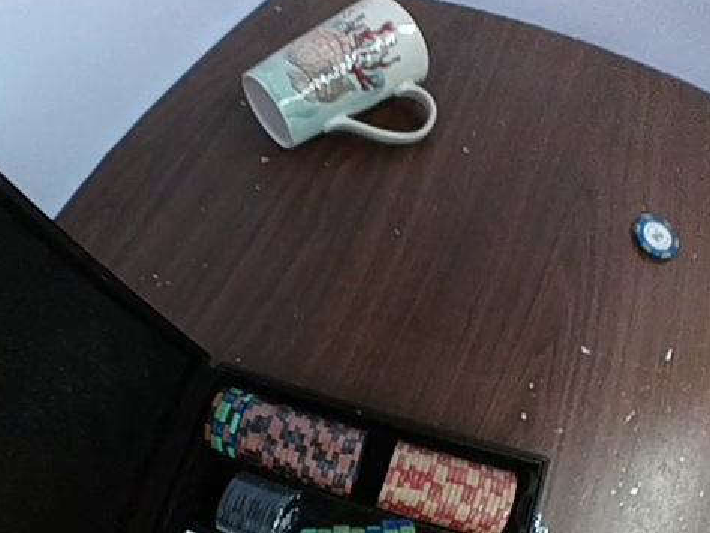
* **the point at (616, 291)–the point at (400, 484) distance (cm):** 22.0
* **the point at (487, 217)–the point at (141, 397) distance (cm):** 27.7
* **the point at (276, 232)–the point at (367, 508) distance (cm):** 21.7
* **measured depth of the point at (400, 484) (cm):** 24.1
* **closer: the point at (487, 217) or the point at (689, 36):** point at (487, 217)
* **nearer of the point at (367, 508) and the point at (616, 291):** point at (367, 508)
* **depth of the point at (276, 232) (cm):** 38.3
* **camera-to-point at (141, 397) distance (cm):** 25.9
